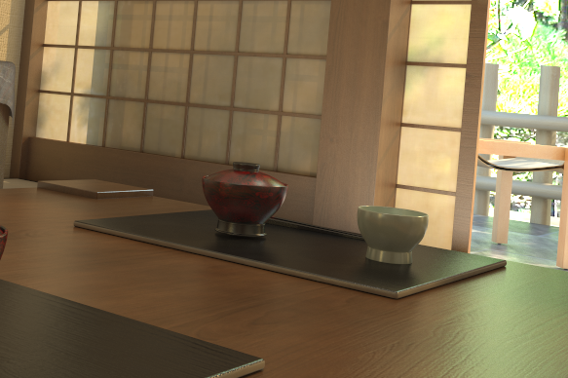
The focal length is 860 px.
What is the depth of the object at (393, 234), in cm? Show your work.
Edge pixels: (357, 222), (428, 222)
Physical size ≈ 7.6 cm
Size in the image = 428 - 357 = 71 px
Depth = focal length · physical size / size in the image = 860 · 7.6 / 71 = 92.1 cm
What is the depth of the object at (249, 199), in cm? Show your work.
Edge pixels: (203, 190), (287, 190)
Physical size ≈ 9.7 cm
Size in the image = 287 - 203 = 84 px
Depth = focal length · physical size / size in the image = 860 · 9.7 / 84 = 99.3 cm
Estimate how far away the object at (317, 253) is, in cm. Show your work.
Edge pixels: (77, 220), (454, 280)
Physical size ≈ 43.8 cm
Size in the image = √((454 - 77)² + (280 - 220)²) = 382 px
Depth = focal length · physical size / size in the image = 860 · 43.8 / 382 = 98.6 cm
